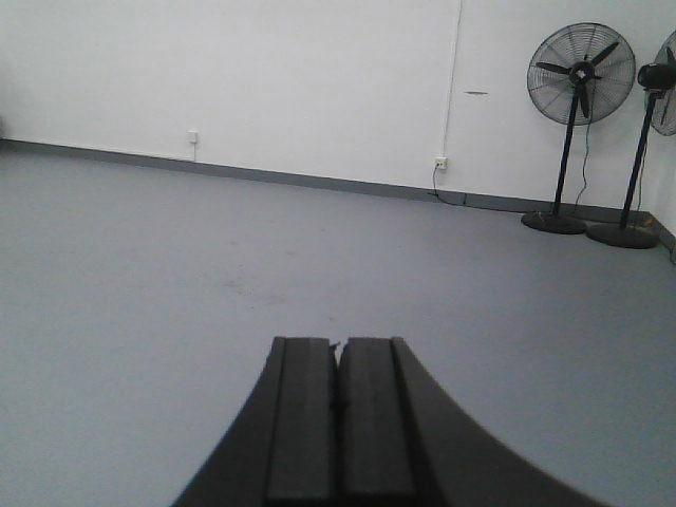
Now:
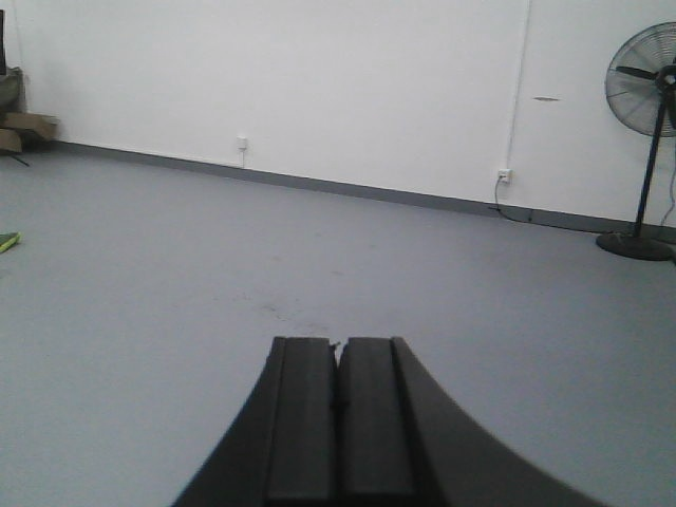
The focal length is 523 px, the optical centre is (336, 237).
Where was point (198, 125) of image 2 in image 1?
[147, 120]
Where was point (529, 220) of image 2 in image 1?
[464, 203]
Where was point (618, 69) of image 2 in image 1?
[538, 65]
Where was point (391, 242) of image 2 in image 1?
[340, 226]
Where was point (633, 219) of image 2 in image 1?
[552, 199]
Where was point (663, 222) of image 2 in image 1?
[578, 200]
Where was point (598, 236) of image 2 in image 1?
[523, 215]
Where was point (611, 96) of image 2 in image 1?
[532, 89]
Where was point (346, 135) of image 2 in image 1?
[295, 128]
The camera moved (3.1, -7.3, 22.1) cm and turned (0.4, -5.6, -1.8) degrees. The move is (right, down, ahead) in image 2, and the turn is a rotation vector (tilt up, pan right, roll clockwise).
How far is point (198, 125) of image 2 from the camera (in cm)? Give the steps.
Same point in image 1: (147, 120)
Lens distortion: small
With the camera's turn undone = (147, 120) rotated by (-0.4, 5.6, 1.8) degrees = (207, 122)
Parallax in x = 207 - 198 = 9 px, too small to triangulate
Depth ≈ 435.1 cm
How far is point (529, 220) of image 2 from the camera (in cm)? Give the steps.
Same point in image 1: (464, 203)
Lens distortion: small
With the camera's turn undone = (464, 203) rotated by (-0.4, 5.6, 1.8) degrees = (521, 211)
Parallax in y = 211 - 220 = -9 px, too small to triangulate
Depth ≈ 351.0 cm
